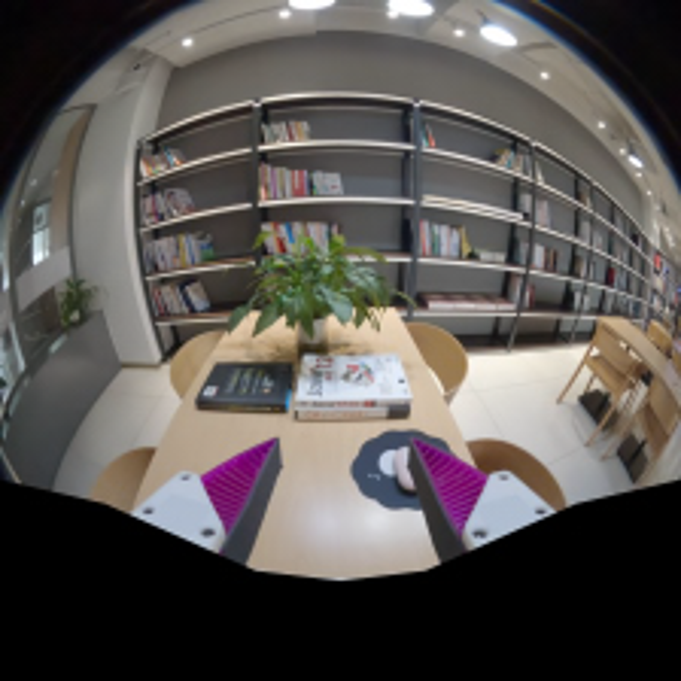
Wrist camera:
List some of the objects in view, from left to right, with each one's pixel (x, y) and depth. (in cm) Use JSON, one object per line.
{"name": "wooden chair", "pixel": [186, 363], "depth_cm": 90.5}
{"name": "black book", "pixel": [250, 387], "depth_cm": 64.9}
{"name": "thick white book", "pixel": [326, 381], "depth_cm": 64.1}
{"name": "dark mouse pad", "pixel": [372, 469], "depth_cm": 47.4}
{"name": "white computer mouse", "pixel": [399, 460], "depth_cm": 47.0}
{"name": "wooden chair", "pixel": [439, 351], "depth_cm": 100.7}
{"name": "wooden chair", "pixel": [494, 457], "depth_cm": 53.5}

